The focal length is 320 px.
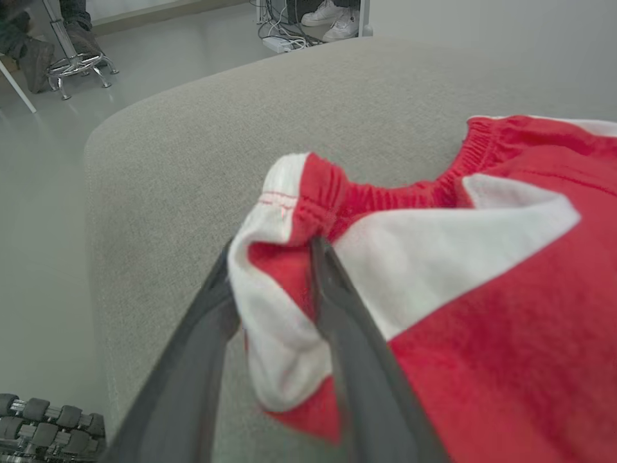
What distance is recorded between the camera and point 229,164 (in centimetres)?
24.3

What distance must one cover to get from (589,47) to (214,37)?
200.7 cm

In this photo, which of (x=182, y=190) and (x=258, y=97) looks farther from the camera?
(x=258, y=97)

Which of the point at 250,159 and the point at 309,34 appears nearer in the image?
the point at 250,159

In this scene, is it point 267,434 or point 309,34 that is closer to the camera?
point 267,434

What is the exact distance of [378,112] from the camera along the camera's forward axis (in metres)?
0.291

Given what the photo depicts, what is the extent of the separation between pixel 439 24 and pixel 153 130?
72.8 cm

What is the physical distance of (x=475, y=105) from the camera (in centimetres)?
30.1

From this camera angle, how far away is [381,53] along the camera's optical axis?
0.419 metres

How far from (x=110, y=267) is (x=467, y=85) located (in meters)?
0.373

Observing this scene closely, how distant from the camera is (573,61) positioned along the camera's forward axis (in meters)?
0.539

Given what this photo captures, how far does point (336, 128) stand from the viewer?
0.888ft

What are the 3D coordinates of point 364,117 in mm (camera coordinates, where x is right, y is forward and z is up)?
(50, 284, 103)

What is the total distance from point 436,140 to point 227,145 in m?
0.170

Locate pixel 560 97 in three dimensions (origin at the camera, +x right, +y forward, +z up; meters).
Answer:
(0.239, 0.307, 0.128)

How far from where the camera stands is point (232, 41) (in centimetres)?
185.6

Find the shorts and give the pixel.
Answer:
(515, 290)

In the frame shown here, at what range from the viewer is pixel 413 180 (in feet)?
0.712
